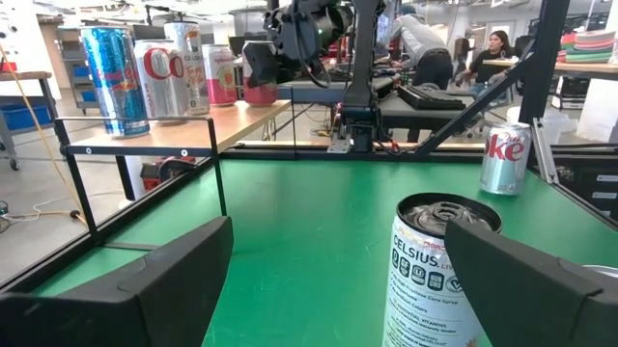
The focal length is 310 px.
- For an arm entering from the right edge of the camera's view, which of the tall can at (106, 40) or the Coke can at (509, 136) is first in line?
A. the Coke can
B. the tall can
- A.
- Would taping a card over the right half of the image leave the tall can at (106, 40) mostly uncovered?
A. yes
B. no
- A.
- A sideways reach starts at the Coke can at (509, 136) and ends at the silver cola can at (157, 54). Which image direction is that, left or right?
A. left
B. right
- A.
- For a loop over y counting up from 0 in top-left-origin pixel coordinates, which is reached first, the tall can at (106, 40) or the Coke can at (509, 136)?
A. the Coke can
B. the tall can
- B.
